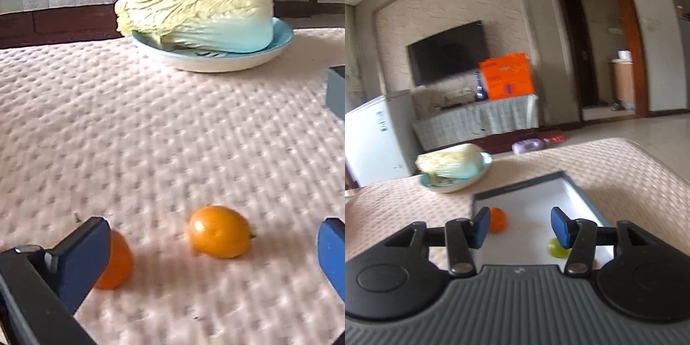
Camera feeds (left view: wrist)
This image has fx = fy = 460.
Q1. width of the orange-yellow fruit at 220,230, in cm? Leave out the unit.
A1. 4.0

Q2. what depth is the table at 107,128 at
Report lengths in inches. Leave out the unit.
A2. 16.3

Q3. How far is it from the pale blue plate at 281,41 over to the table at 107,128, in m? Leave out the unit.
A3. 0.255

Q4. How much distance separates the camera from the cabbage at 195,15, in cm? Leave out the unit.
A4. 53.5

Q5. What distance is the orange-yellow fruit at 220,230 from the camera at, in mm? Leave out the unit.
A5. 267

